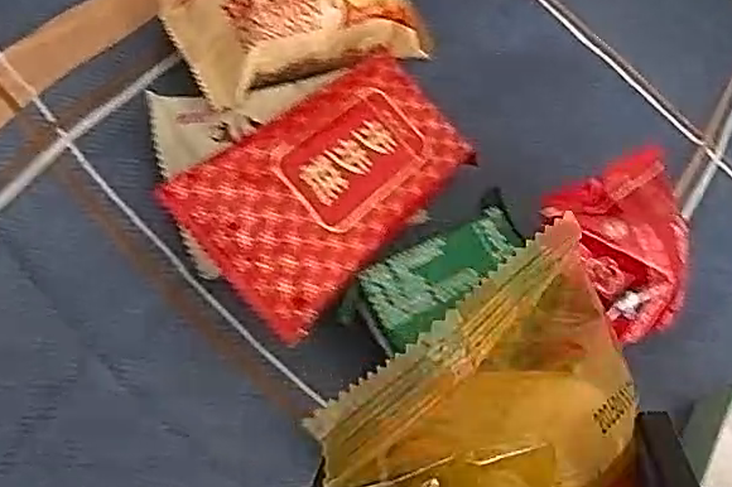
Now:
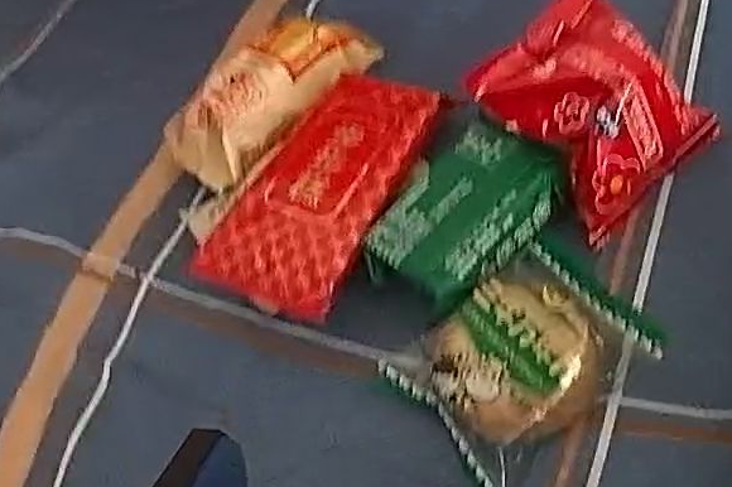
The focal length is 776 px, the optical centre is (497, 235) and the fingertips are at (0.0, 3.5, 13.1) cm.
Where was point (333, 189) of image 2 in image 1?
[346, 197]
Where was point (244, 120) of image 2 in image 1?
[279, 44]
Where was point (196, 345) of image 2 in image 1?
[97, 256]
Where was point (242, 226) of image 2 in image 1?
[241, 182]
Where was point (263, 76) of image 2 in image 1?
[320, 6]
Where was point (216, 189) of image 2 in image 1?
[204, 94]
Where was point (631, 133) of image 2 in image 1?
[635, 321]
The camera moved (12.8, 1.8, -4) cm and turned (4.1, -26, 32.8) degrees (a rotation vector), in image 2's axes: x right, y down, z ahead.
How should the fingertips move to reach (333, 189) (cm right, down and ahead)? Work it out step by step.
Match in image 1: (346, 197)
Lens distortion: small
Without the rotation = (346, 197) rotated by (-4.1, 26, -32.8) degrees = (705, 239)
Parallax in x = 705 − 333 = 372 px
Pixels from centre = 705 − 497 = 208 px
Depth = (focal length × move right − pixels from centre × move ahead) ÷ parallax = (776 × 12.8 − 208 × (-4)) ÷ 372 = (9932.8 − (-832)) ÷ 372 = 10764.8 ÷ 372 = 28.9 cm
Right of the camera = (x − centre x) × depth ÷ focal length = (333 − 497) × 28.9 ÷ 776 = -6.1 cm
Down from the camera = (y − centre y) × depth ÷ focal length = (189 − 235) × 28.9 ÷ 776 = -1.7 cm
Offset = (right, down, depth) − fingertips = (-6.1, -1.7, 28.9) − (0.0, 3.5, 13.1) = (-6.1, -5.2, 15.8) cm
Would closing now pinch that exact spot? no
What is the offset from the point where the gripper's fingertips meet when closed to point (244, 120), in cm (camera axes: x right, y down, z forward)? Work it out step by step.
Match in image 1: (279, 44)
Lens distortion: small
Without the rotation = (279, 44) rotated by (-4.1, 26, -32.8) degrees = (570, 151)
Parallax in x = 570 − 244 = 326 px
Pixels from centre = 570 − 497 = 73 px
Depth = (focal length × move right − pixels from centre × move ahead) ÷ parallax = (776 × 12.8 − 73 × (-4)) ÷ 326 = (9932.8 − (-292)) ÷ 326 = 10224.8 ÷ 326 = 31.4 cm
Right of the camera ≈ -10.7 cm
Down from the camera ≈ -4.8 cm
Offset = (right, down, depth) − fingertips = (-10.7, -4.8, 31.4) − (0.0, 3.5, 13.1) = (-10.7, -8.3, 18.3) cm
Would closing now pinch that exact spot? no
